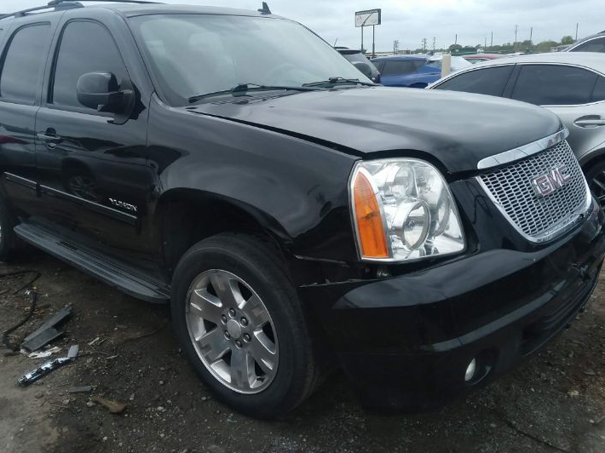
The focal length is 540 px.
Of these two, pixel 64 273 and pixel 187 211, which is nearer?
pixel 187 211

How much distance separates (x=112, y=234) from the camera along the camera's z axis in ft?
9.77

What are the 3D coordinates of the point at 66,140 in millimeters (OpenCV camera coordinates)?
(-1377, -504, 3094)

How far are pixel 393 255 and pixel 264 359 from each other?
2.58 feet

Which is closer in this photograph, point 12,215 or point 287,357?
point 287,357

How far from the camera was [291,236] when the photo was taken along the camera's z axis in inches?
79.0

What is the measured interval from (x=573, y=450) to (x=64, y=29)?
140 inches

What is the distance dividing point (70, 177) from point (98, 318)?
0.98 meters

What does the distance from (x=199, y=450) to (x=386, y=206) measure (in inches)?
51.6

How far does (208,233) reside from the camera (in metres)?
2.62

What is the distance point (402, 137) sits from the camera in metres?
2.07

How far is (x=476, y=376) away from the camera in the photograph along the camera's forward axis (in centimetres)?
202

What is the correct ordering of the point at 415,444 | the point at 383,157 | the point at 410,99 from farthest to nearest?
1. the point at 410,99
2. the point at 415,444
3. the point at 383,157

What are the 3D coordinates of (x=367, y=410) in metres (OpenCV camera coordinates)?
(0.25, 0.70, 2.10)

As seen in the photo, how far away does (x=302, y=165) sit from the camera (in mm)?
2021

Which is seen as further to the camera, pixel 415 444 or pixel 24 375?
pixel 24 375

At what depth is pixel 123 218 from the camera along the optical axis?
282cm

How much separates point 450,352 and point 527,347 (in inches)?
18.6

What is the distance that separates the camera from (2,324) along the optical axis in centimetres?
350

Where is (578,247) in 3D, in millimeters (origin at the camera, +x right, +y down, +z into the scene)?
(1159, 87, 2339)

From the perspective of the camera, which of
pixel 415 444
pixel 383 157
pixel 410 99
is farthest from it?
pixel 410 99

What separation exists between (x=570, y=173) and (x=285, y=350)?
159 cm

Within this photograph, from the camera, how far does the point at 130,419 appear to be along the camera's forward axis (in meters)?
2.51
